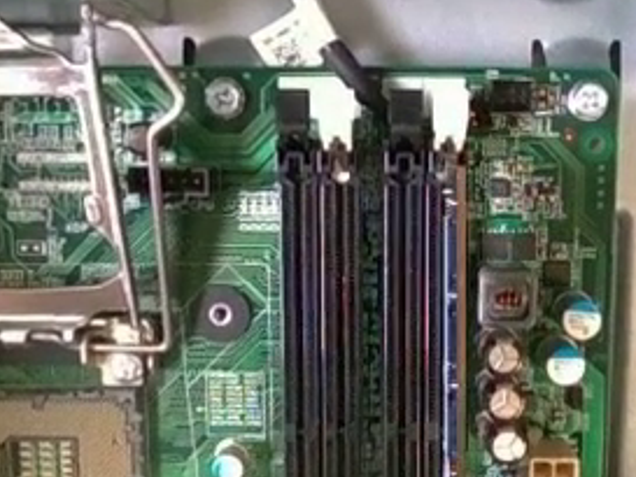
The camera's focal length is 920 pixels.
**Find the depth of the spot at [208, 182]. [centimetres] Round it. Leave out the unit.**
18

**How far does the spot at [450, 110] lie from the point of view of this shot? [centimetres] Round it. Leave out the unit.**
17

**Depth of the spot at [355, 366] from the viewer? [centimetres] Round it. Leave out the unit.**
19

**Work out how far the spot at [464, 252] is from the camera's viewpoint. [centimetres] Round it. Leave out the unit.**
18

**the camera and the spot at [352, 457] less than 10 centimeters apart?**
No.

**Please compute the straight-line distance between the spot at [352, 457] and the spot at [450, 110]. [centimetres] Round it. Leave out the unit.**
7

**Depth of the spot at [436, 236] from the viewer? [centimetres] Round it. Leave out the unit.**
18

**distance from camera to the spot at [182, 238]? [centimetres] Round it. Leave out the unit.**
19

